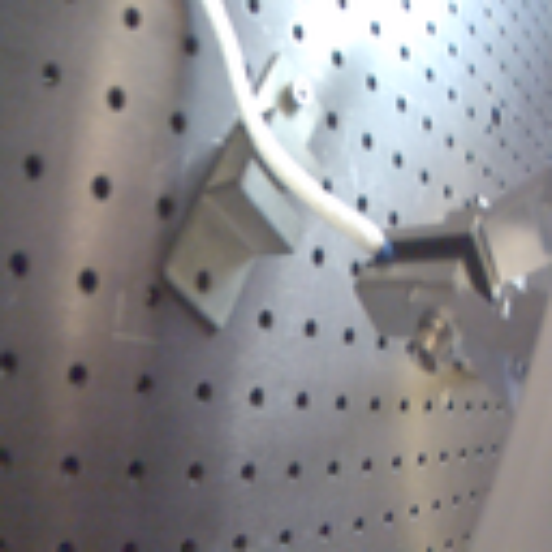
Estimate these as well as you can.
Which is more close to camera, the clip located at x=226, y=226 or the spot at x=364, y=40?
The clip located at x=226, y=226.
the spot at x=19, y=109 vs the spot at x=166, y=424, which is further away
The spot at x=166, y=424.
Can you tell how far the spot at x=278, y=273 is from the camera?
Approximately 0.184m.
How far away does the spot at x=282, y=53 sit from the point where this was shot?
Approximately 0.183m.
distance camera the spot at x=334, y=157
Approximately 0.201m.
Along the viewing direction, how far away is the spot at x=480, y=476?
Approximately 0.290m.
